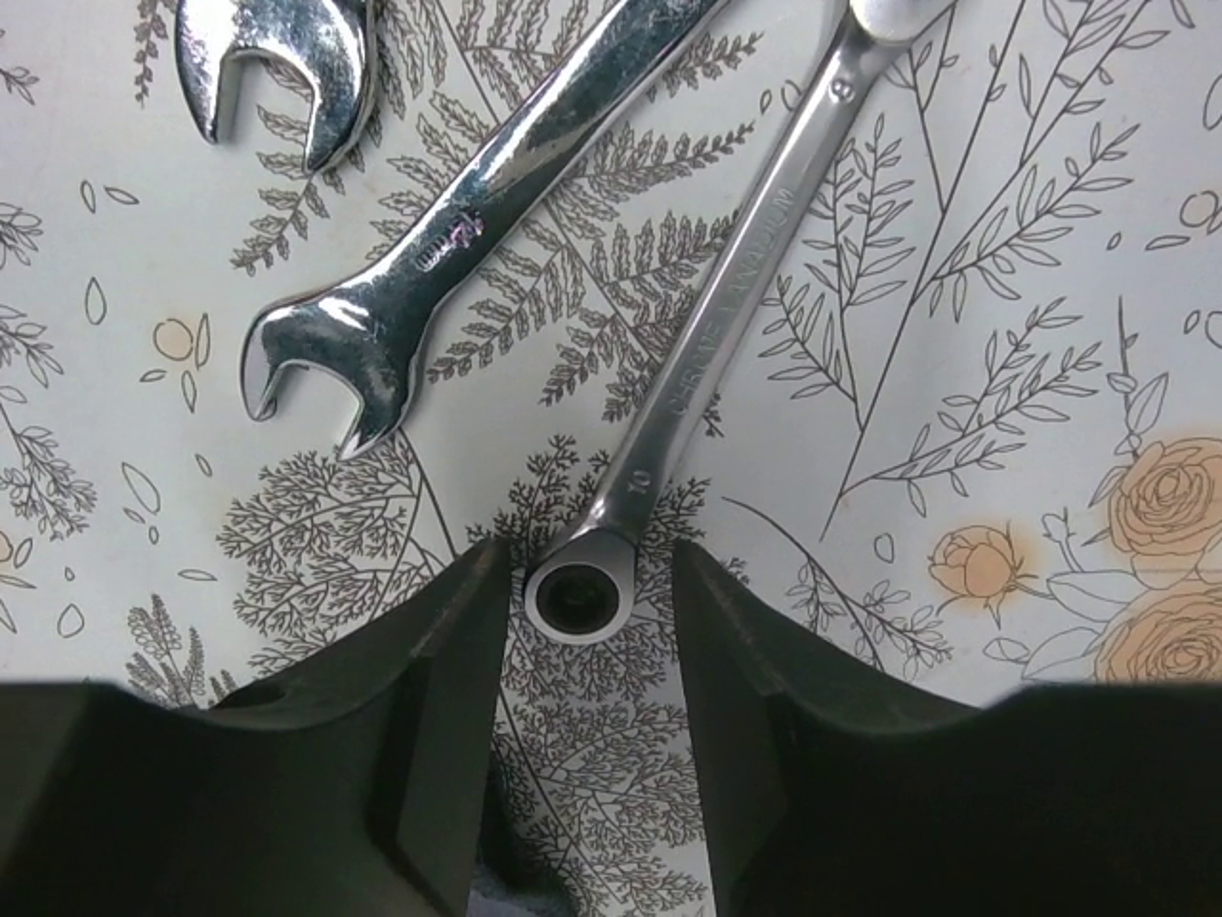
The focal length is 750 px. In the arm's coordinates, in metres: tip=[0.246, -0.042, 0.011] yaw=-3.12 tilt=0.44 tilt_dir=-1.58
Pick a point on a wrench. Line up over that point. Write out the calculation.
Wrench: at (579, 591)
Spot straight below the gripper: (589, 555)
Offset right in the image ~ -0.002 m
Offset up in the image ~ -0.004 m
Image right, in the arm's axes = (cos(yaw), sin(yaw)) = (cos(-3.12), sin(-3.12)) = (-1.000, -0.022)
Image up, in the arm's axes = (-sin(yaw), cos(yaw)) = (0.022, -1.000)
Move = offset right * image right + offset up * image up = -0.002 * (-1.000, -0.022) + (-0.004) * (0.022, -1.000) = (0.002, 0.004) m
New position = tip + move = (0.246, -0.042) + (0.002, 0.004) = (0.248, -0.038) m
Length of the move = sqrt(0.002**2 + 0.004**2) = 0.004 m
Lined up to begin with (within 0.02 m)? 0.004 < 0.02, so yes
